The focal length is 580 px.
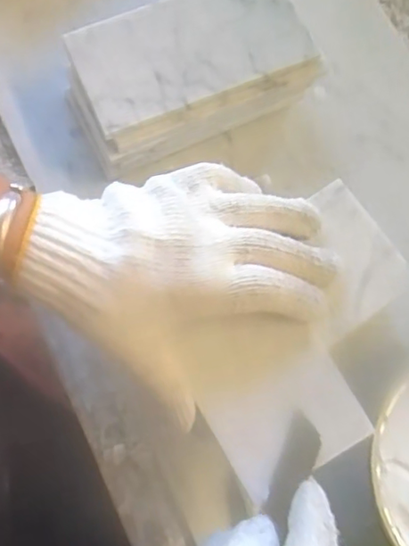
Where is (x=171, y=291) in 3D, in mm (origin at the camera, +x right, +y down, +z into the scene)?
(-18, 9, 289)

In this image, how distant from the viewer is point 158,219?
293 mm

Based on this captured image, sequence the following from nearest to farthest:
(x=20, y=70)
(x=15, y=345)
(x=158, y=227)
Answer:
(x=158, y=227) < (x=20, y=70) < (x=15, y=345)

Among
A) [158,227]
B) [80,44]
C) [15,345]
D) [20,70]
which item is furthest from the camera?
[15,345]

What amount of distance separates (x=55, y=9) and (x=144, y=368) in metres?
0.292

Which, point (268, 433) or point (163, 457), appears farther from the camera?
point (163, 457)

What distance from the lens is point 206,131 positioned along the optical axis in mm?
394

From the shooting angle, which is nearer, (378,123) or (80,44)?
(80,44)

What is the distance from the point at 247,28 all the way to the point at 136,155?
11.1 centimetres

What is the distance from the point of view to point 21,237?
27.7 centimetres

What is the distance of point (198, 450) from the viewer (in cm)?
37.4

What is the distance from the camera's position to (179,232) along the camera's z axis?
0.293m

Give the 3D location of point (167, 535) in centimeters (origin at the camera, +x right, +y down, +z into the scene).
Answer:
(-2.5, 16.1, 36.7)

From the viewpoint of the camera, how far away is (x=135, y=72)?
1.192 feet

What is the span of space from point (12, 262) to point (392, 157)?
294 mm

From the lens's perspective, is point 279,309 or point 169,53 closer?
point 279,309

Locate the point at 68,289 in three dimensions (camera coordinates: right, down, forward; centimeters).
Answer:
(-6.7, 0.8, 27.9)

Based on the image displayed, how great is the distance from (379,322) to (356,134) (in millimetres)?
137

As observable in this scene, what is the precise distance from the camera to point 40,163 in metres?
0.400

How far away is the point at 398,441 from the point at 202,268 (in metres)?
0.158

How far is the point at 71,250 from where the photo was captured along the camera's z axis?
0.279 m

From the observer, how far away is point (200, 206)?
31.4cm

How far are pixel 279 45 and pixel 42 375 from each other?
1.060 feet
